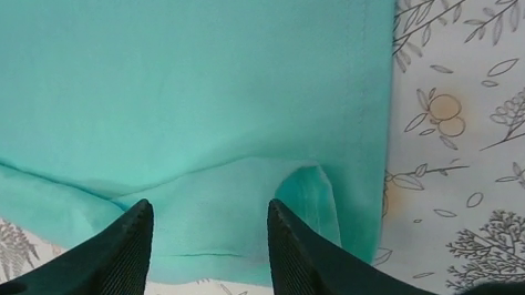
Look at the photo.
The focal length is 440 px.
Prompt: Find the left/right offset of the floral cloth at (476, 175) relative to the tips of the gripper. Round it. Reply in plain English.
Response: The off-center distance of the floral cloth at (476, 175) from the gripper centerline is 10 cm to the right.

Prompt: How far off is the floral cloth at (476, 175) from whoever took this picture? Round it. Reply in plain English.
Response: From the viewpoint of this photo, the floral cloth at (476, 175) is 16 cm away.

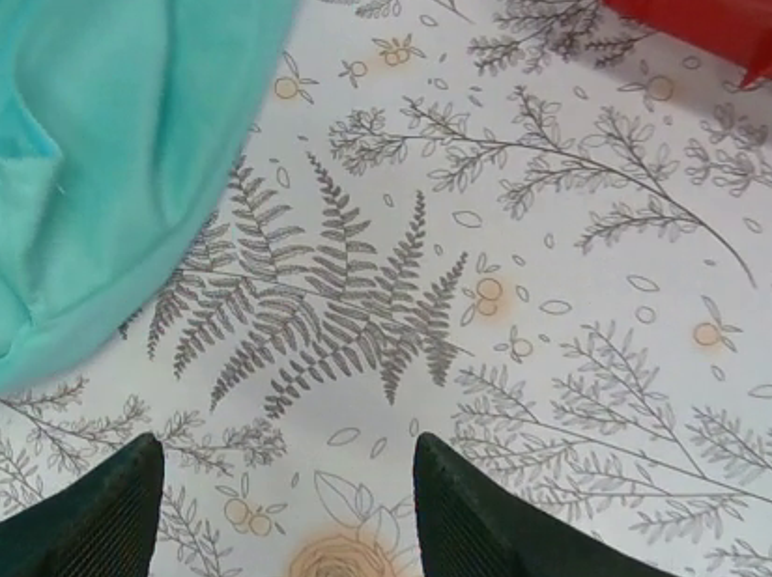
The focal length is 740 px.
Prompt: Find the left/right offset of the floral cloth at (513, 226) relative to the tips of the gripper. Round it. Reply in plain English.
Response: The off-center distance of the floral cloth from the gripper centerline is 8 cm to the right.

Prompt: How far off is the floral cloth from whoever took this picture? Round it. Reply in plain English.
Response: From the viewpoint of this photo, the floral cloth is 27 cm away.

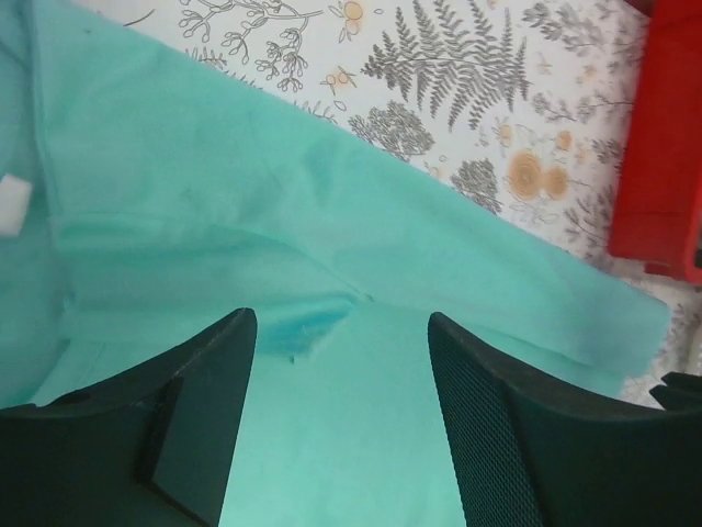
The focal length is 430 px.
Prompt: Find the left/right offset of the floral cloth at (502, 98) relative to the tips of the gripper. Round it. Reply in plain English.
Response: The off-center distance of the floral cloth from the gripper centerline is 13 cm to the right.

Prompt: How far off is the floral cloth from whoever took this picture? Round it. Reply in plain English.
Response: From the viewpoint of this photo, the floral cloth is 34 cm away.

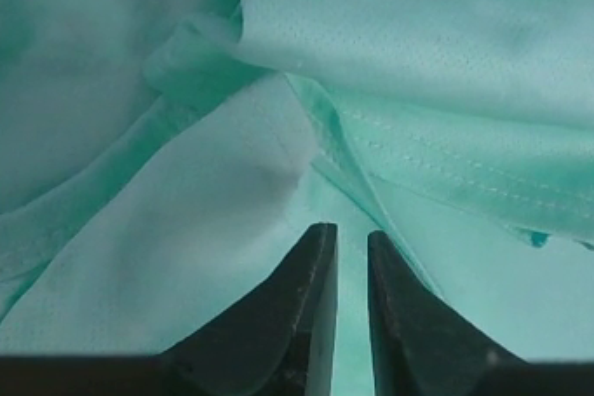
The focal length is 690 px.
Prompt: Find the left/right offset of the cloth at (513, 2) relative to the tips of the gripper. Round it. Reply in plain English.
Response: The off-center distance of the cloth at (513, 2) from the gripper centerline is 4 cm to the right.

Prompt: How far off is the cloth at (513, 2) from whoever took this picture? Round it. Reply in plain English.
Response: From the viewpoint of this photo, the cloth at (513, 2) is 16 cm away.

